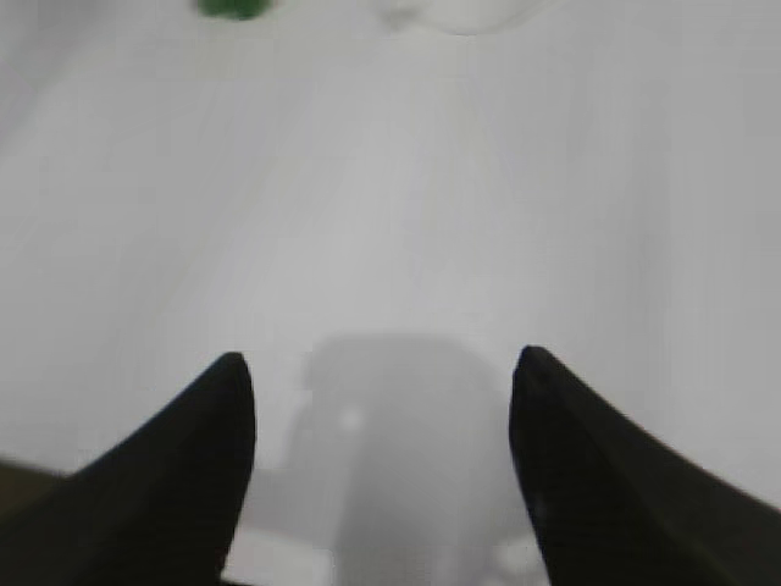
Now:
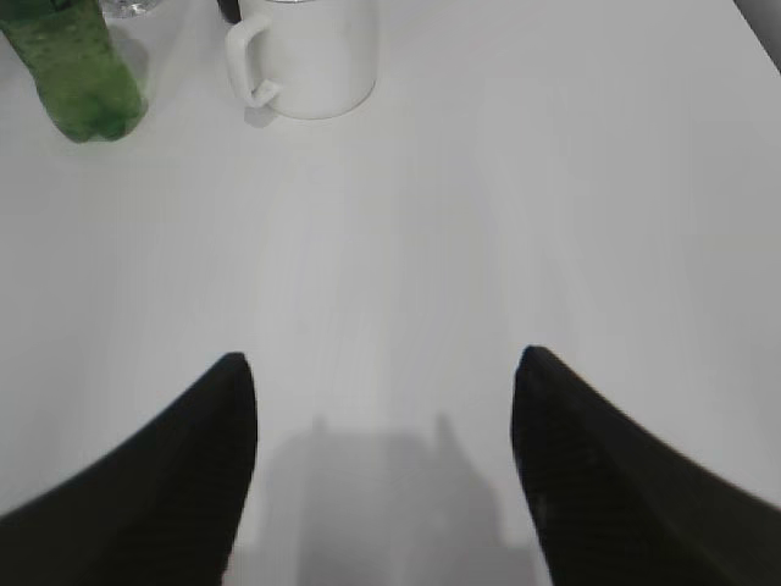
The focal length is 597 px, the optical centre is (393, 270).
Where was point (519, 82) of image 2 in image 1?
[692, 28]
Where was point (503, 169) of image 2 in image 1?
[651, 128]
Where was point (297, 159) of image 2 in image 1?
[425, 76]
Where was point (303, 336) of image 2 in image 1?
[400, 270]
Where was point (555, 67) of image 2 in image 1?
[739, 17]
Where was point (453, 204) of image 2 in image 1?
[586, 158]
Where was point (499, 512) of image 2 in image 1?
hidden
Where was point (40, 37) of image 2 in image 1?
out of view
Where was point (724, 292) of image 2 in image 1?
out of view
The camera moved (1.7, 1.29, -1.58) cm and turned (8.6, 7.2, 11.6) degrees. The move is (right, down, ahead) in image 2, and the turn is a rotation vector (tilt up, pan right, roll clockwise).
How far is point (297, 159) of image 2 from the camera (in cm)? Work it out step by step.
Same point in image 1: (425, 76)
Lens distortion: small
Corrected for the turn = (425, 76) rotated by (-8.6, -7.2, -11.6) degrees = (321, 175)
Shift in x = 321 - 297 = 24 px
Pixels from centre = 321 - 393 = -72 px
Depth = (focal length * move right - pixels from centre * move ahead) / shift = (597 * 1.7 - (-72) * (-1.58)) / 24 = (1014.9 - 113.76) / 24 = 901.14 / 24 = 37.5 cm
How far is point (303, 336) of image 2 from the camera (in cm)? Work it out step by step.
Same point in image 1: (400, 270)
Lens distortion: small
Corrected for the turn = (400, 270) rotated by (-8.6, -7.2, -11.6) degrees = (334, 366)
Shift in x = 334 - 303 = 31 px
Pixels from centre = 334 - 393 = -59 px
Depth = (focal length * move right - pixels from centre * move ahead) / shift = (597 * 1.7 - (-59) * (-1.58)) / 31 = (1014.9 - 93.22) / 31 = 921.68 / 31 = 29.7 cm
